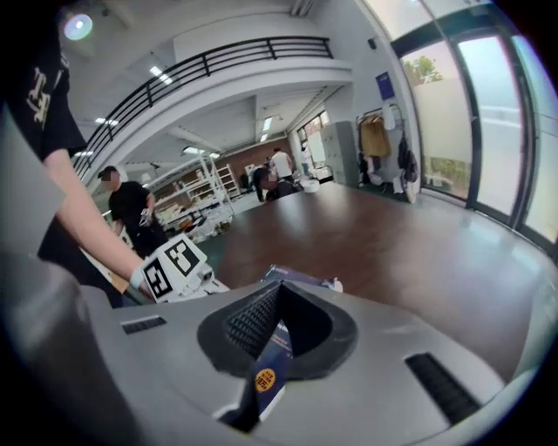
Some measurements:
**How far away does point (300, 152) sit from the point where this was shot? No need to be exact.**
It's about 5.4m away.

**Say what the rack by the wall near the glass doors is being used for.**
hanging clothes

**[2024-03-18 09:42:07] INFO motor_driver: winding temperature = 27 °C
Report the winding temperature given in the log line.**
The winding temperature is 27 °C.

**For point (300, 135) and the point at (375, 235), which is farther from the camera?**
Point (300, 135) is farther.

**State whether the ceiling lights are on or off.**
on

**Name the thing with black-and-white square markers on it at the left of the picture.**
a white glove

